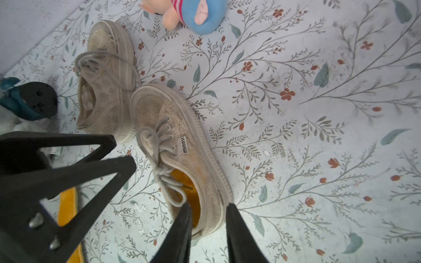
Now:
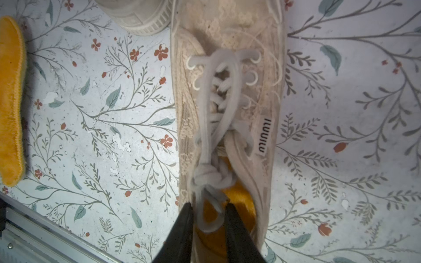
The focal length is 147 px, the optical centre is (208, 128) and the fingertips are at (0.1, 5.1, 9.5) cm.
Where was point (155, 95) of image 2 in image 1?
[146, 165]
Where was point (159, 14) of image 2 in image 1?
[131, 128]
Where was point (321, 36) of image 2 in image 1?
[201, 89]
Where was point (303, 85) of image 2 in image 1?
[207, 112]
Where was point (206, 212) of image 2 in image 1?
[173, 196]
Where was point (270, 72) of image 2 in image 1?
[176, 120]
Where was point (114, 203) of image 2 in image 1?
[149, 257]
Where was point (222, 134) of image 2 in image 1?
[156, 156]
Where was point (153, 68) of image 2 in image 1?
[140, 152]
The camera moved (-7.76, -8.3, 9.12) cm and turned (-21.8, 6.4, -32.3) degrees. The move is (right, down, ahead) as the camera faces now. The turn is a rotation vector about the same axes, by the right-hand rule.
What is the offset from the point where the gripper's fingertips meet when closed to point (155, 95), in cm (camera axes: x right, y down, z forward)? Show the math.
In image 1: (146, 165)
Lens distortion: small, but non-square pixels can throw off triangulation
Depth ~ 17.6 cm
Right of the camera ~ -6.3 cm
Down from the camera ~ -3.7 cm
Offset = (right, down, depth) - fingertips = (-6.3, -3.7, 17.6) - (0.1, 5.1, 9.5) = (-6.4, -8.8, 8.1) cm
Between the fingers? no
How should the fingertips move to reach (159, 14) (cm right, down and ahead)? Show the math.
In image 1: (131, 128)
Lens distortion: small
Without the rotation = (131, 128) rotated by (21.8, -6.4, 32.3) degrees = (129, 12)
Disparity in x = 129 - 159 = -30 px
Pixels from centre = 129 - 208 = -79 px
Depth = (focal length * move right - pixels from centre * move ahead) / disparity = (147 * (-7.76) - (-79) * 9.12) / (-30) = (-1140.72 - (-720.48)) / (-30) = -420.24 / (-30) = 14.0 cm
Right of the camera ~ -4.7 cm
Down from the camera ~ -10.2 cm
Offset = (right, down, depth) - fingertips = (-4.7, -10.2, 14.0) - (0.1, 5.1, 9.5) = (-4.8, -15.3, 4.5) cm
Between the fingers? no
